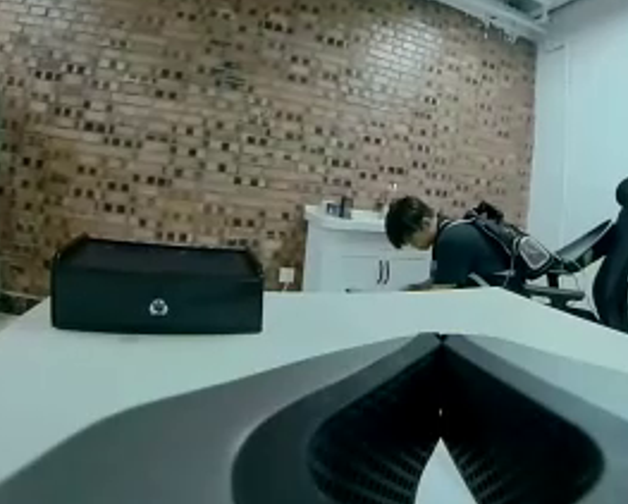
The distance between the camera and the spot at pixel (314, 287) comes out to 2.01 meters.
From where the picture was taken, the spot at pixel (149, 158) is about 1.97 meters away.
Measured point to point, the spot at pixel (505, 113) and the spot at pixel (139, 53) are 2.53 meters apart.
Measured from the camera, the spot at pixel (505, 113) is 2.34 meters away.
